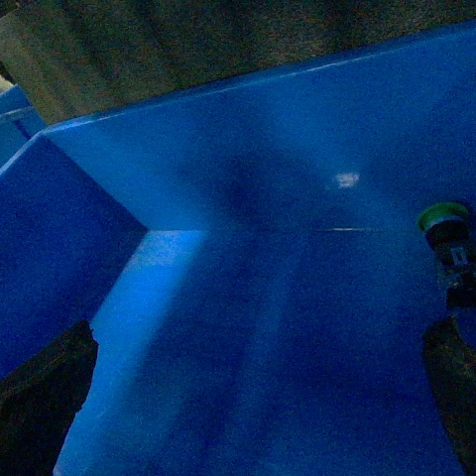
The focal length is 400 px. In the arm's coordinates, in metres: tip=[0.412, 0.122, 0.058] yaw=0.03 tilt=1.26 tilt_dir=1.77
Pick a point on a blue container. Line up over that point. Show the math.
Blue container: pixel (266, 316)
Where the gripper would land: (393, 473)
Offset right in the image ≈ -0.078 m
Offset up in the image ≈ 0.130 m
Image right, in the arm's axes = (cos(yaw), sin(yaw)) = (cos(0.03), sin(0.03)) = (1.000, 0.030)
Image up, in the arm's axes = (-sin(yaw), cos(yaw)) = (-0.030, 1.000)
Move = offset right * image right + offset up * image up = -0.078 * (1.000, 0.030) + 0.130 * (-0.030, 1.000) = (-0.082, 0.128) m
Target = tip + move = (0.412, 0.122) + (-0.082, 0.128) = (0.330, 0.250) m
Length of the move = sqrt((-0.082)^2 + 0.128^2) = 0.152 m
Lined up before the move (within 0.02 m)? 0.152 >= 0.02, so no
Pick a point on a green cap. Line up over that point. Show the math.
Green cap: pixel (446, 208)
Where the gripper would land: (393, 473)
Offset right in the image ≈ 0.086 m
Offset up in the image ≈ 0.169 m
Image right, in the arm's axes = (cos(yaw), sin(yaw)) = (cos(0.03), sin(0.03)) = (1.000, 0.030)
Image up, in the arm's axes = (-sin(yaw), cos(yaw)) = (-0.030, 1.000)
Move = offset right * image right + offset up * image up = 0.086 * (1.000, 0.030) + 0.169 * (-0.030, 1.000) = (0.081, 0.172) m
Target = tip + move = (0.412, 0.122) + (0.081, 0.172) = (0.493, 0.294) m
Length of the move = sqrt(0.081^2 + 0.172^2) = 0.190 m
Lined up before the move (within 0.02 m)? 0.190 >= 0.02, so no
